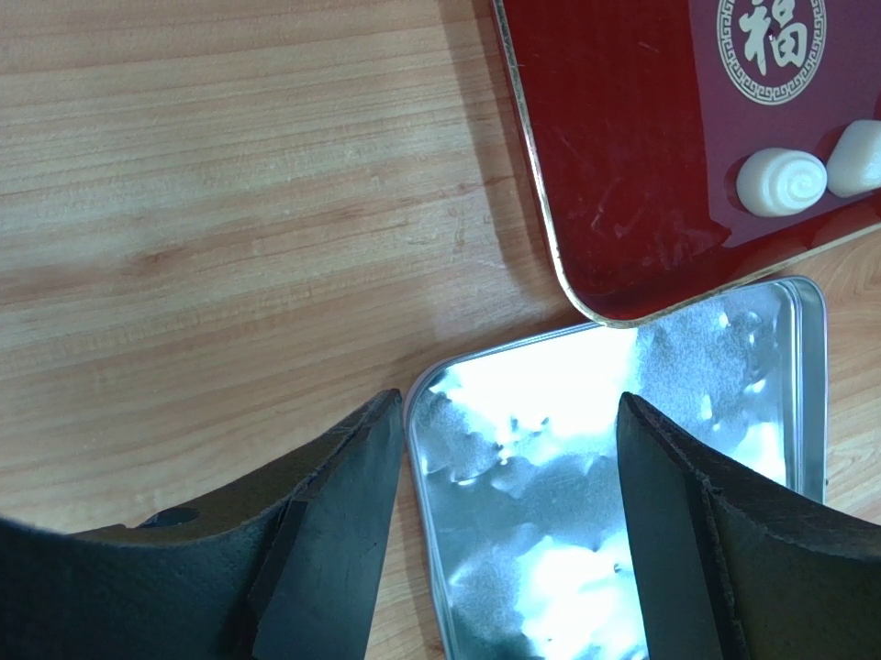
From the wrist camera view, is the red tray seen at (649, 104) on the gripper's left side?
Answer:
nope
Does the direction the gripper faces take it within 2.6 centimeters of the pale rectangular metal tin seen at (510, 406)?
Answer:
nope
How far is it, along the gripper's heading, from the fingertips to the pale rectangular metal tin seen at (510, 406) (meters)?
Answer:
0.036 meters
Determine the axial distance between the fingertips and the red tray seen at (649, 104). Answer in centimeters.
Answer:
11.7 centimeters
